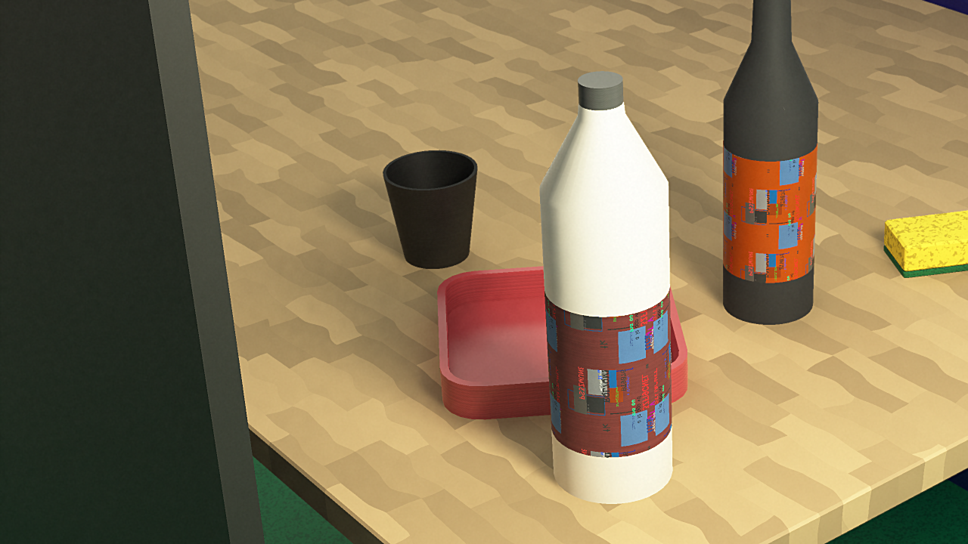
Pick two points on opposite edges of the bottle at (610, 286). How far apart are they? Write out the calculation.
Actual size ≈ 8.6 cm
Opposite edges: (544, 288), (669, 286)
Size in the image = √((669 - 544)² + (288 - 286)²) = 125 px
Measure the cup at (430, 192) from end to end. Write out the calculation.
Actual size ≈ 11.1 cm
Opposite edges: (430, 150), (430, 268)
Size in the image = 268 - 150 = 118 px
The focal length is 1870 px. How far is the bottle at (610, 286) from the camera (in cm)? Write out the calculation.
Depth = focal length × actual size / size in the image = 1870 × 8.6 / 125 = 128.7 cm
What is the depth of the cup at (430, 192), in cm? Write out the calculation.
Depth = focal length × actual size / size in the image = 1870 × 11.1 / 118 = 175.9 cm
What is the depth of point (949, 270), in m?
1.619
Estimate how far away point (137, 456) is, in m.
1.087
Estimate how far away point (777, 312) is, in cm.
155.5
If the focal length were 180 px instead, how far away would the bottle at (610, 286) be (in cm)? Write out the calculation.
Depth = focal length × actual size / size in the image = 180 × 8.6 / 125 = 12.4 cm
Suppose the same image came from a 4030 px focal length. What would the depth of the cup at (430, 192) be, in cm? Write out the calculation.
Depth = focal length × actual size / size in the image = 4030 × 11.1 / 118 = 379.1 cm
